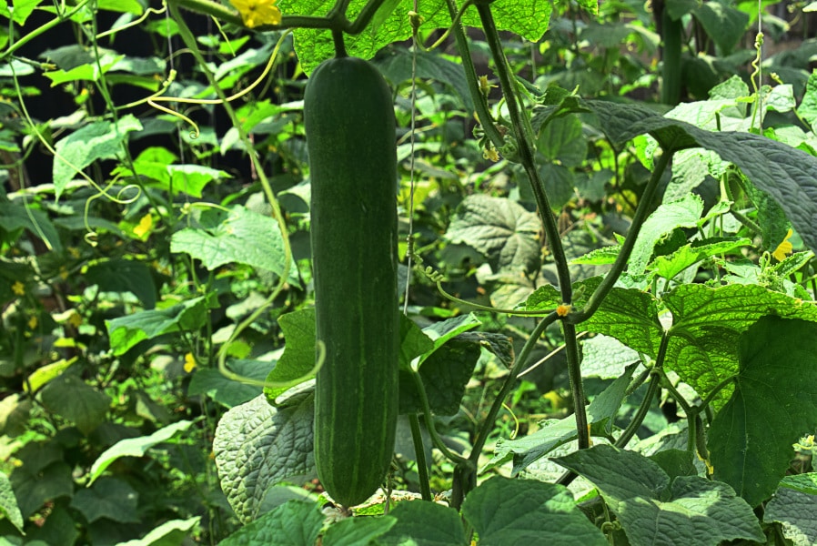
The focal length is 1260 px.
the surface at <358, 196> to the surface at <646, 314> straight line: 0.277 m.
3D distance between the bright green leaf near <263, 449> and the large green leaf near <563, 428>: 0.244 m.
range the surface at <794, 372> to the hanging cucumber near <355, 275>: 0.348 m.
